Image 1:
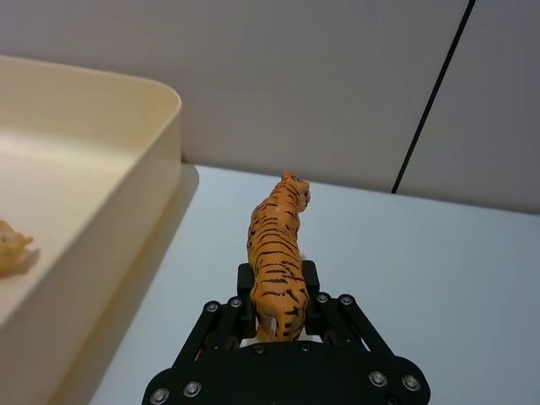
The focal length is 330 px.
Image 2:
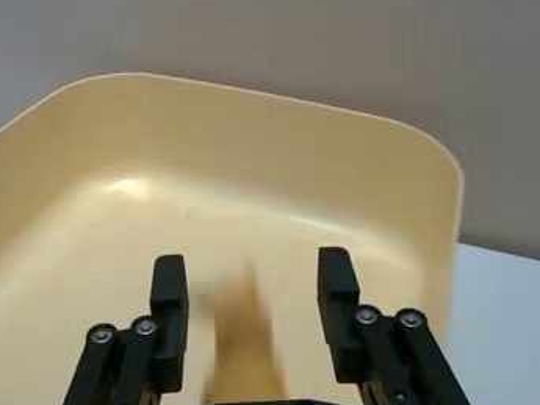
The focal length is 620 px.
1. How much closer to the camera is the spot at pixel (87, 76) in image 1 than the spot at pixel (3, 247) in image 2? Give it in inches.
3.1
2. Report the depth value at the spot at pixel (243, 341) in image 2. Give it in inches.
13.2
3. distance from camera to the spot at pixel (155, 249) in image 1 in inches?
9.7
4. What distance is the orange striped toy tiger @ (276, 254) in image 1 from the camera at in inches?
6.2
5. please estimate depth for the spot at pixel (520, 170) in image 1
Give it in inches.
11.5
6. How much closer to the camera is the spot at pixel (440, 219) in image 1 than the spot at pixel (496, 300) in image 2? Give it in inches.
2.0
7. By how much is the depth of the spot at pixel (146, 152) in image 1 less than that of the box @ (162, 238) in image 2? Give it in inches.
7.4
